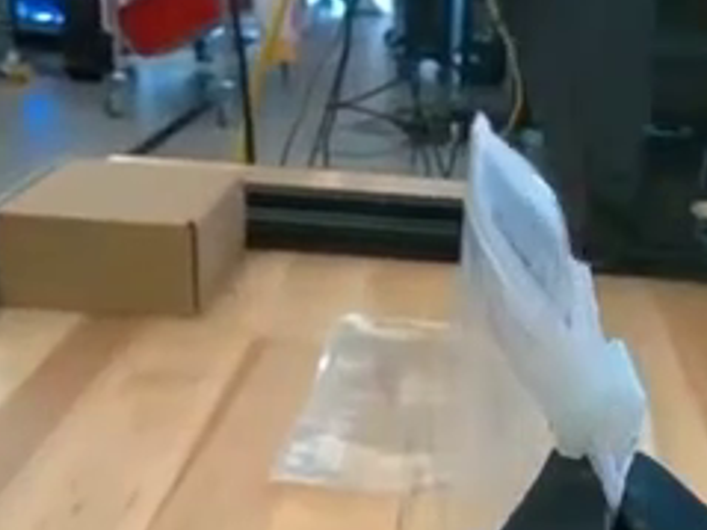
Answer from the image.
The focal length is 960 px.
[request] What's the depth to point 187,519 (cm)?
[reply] ~35.6cm
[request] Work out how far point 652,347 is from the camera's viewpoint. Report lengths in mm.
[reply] ~491mm
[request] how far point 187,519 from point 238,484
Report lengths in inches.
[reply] ~1.1in
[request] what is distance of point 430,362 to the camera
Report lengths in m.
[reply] ~0.461m
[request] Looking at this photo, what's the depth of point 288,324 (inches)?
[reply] ~20.2in
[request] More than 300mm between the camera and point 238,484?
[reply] yep
